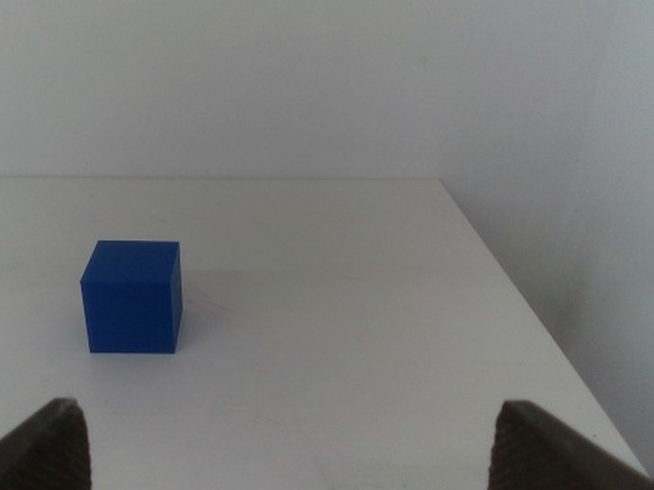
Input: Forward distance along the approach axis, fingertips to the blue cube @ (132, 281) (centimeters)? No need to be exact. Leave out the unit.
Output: 25
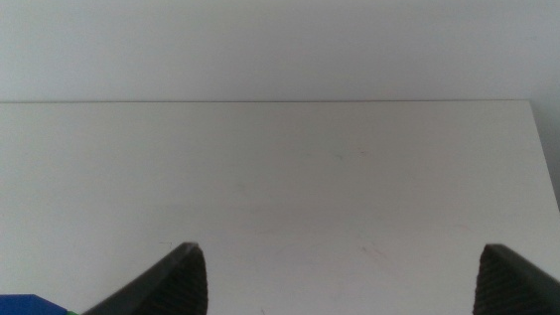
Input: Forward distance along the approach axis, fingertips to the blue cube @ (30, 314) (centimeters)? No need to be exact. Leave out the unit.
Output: 20
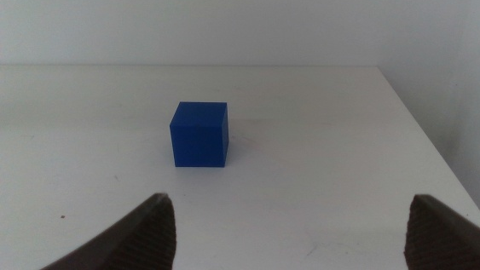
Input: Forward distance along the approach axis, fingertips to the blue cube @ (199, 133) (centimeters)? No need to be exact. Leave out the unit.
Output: 25
